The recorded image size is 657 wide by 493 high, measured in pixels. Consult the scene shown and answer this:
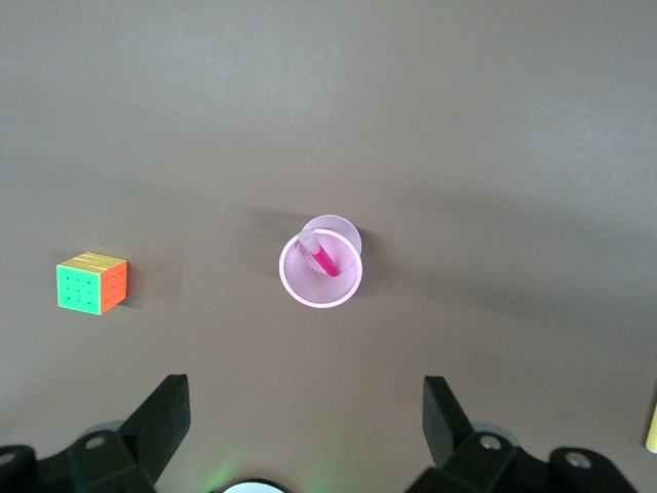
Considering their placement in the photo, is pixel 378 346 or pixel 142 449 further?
pixel 378 346

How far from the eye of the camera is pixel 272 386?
0.589 m

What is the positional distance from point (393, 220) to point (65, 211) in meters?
0.449

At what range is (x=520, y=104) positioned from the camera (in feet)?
1.479

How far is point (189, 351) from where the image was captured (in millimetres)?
587

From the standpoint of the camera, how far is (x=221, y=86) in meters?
0.480

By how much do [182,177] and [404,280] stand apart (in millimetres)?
320

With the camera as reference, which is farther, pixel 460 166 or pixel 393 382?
pixel 393 382

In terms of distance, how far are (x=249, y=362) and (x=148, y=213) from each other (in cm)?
25.3

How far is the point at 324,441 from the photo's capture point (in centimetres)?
60.6

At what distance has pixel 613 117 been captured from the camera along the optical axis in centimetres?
44.5

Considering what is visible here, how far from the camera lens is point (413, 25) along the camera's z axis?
0.440m

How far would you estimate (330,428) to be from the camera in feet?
1.965

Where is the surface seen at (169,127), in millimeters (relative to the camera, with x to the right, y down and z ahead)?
(-204, -155, 500)

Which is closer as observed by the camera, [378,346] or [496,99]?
[496,99]

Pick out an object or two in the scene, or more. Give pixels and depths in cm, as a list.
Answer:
- colour cube (92, 283): 50.8 cm
- pink marker (323, 255): 45.6 cm

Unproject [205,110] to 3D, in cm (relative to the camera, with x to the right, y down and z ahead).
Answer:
(-15.5, -17.3, 48.9)

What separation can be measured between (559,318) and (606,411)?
0.158 meters
